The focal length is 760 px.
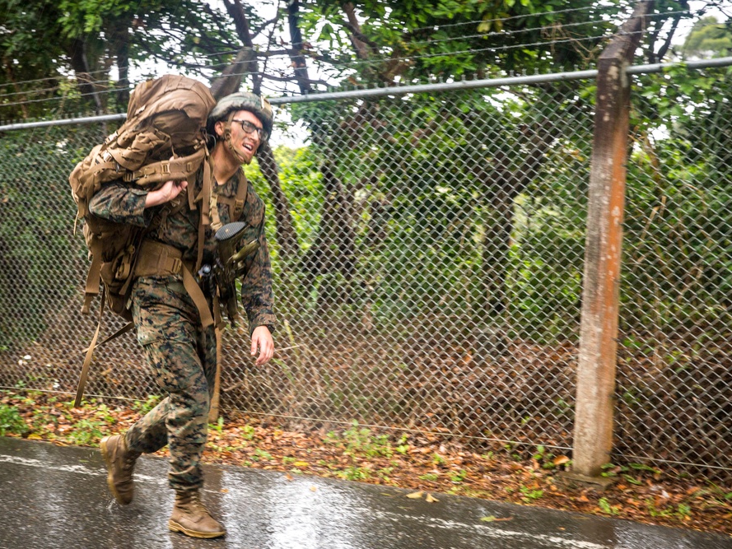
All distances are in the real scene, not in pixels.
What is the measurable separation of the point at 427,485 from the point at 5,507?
2496 mm

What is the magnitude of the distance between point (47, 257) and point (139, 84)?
4.31m

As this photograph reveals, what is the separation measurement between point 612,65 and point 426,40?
93.1 inches

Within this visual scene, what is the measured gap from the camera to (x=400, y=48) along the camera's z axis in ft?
22.2

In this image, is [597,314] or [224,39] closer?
[597,314]

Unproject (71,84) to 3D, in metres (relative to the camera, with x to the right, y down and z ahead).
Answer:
(-3.55, -2.29, 9.17)

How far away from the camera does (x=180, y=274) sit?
374 cm

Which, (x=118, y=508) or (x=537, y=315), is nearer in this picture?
(x=118, y=508)

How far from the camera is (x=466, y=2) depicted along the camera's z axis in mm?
6390

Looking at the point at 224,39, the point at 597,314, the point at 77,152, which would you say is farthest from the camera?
the point at 224,39

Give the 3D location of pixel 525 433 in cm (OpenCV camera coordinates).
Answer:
(111, 110, 528)

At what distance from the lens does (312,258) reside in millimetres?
6244

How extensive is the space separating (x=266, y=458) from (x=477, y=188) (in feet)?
8.09

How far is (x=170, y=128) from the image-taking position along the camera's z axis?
3.52 m

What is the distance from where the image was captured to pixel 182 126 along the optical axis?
356cm

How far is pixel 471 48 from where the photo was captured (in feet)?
21.8

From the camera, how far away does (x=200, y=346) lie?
3.86 metres

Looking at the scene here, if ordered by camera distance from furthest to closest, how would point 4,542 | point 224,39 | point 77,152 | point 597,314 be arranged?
point 224,39
point 77,152
point 597,314
point 4,542

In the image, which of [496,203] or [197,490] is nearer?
[197,490]

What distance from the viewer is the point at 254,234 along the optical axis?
4015 mm

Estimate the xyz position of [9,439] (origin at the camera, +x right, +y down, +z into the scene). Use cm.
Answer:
(-276, 128, 591)

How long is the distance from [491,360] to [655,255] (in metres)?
1.36

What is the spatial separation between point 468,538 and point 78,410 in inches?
172
